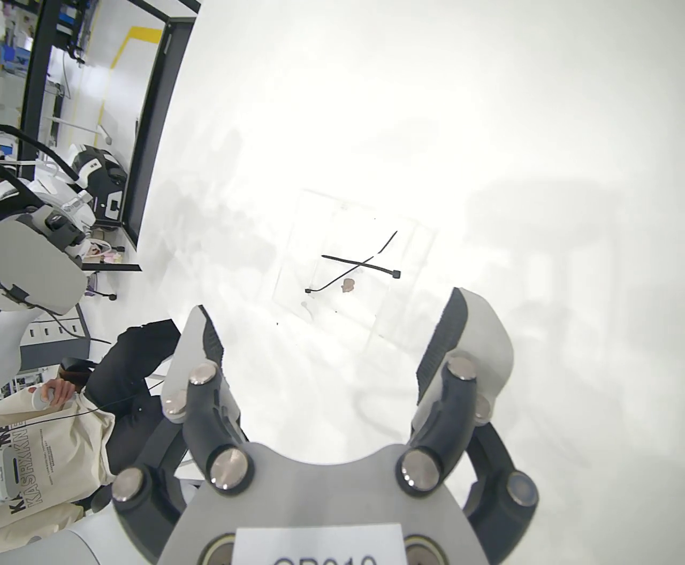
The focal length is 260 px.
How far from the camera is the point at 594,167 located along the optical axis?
12.9 cm

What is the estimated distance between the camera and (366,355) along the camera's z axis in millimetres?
215

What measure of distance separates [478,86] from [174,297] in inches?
17.30

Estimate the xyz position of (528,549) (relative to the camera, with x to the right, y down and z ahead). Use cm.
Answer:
(12.9, 17.2, 15.2)

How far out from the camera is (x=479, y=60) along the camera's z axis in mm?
158

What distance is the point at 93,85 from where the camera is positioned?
7.700 feet

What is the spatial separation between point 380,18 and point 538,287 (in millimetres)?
242

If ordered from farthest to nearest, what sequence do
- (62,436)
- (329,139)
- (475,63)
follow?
(62,436)
(329,139)
(475,63)

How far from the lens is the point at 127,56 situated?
6.399ft

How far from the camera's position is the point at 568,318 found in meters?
0.14

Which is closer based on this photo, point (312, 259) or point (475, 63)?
point (475, 63)

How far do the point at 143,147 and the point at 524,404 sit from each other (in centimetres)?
122.8

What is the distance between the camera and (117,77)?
2.04 m

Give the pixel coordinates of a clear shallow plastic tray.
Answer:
(342, 219)

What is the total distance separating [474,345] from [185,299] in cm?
38.8

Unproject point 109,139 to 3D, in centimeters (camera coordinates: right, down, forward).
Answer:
(-191.9, -127.2, 210.4)

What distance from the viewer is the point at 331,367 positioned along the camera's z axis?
9.27 inches

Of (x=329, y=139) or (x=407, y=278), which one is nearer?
(x=407, y=278)
